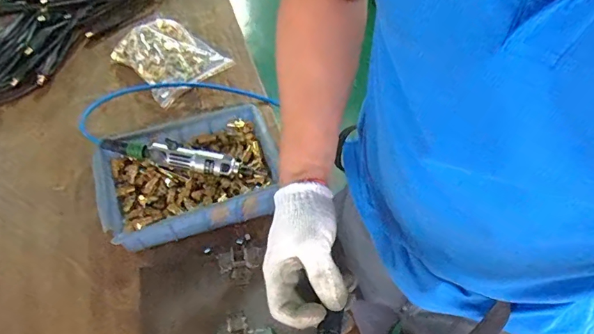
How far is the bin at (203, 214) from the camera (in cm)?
74.3
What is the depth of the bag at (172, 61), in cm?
94.6
